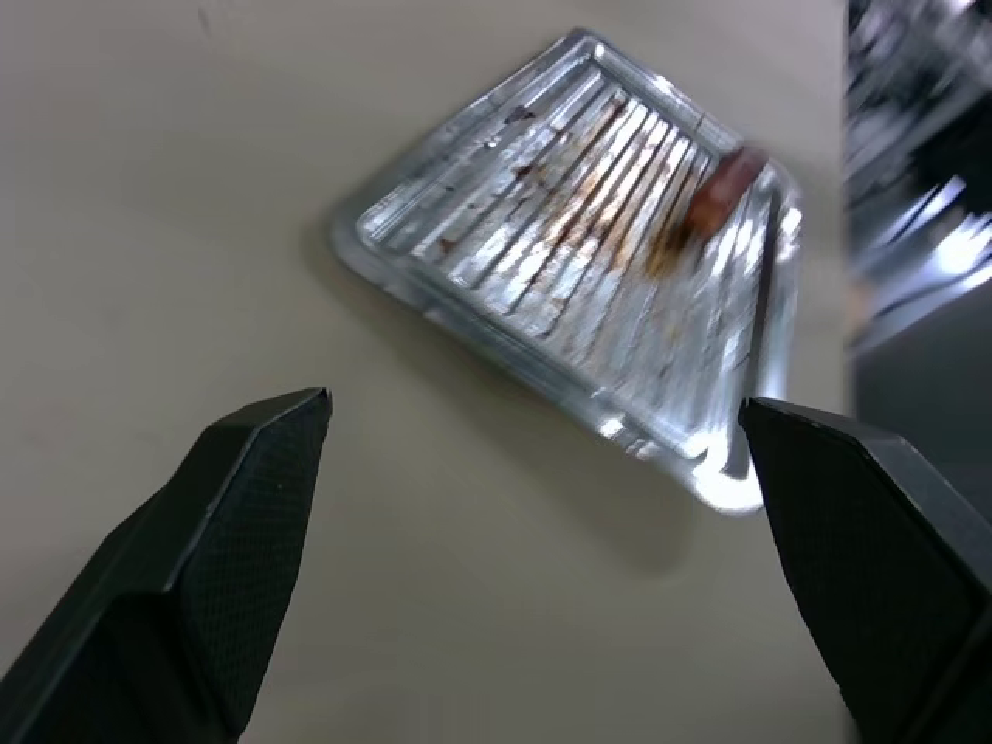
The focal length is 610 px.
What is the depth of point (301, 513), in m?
0.086
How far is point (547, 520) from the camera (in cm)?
15.7
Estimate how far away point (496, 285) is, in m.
0.193
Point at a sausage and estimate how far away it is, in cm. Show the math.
Position in the image: (710, 208)
Endpoints: (706, 180), (737, 202)
Span in the image = sqrt((737 - 706)**2 + (202 - 180)**2) = 38 px
True span ~ 1.8 cm
Depth = focal length * true span / span in the image = 610 * 1.8 / 38 = 28.9 cm
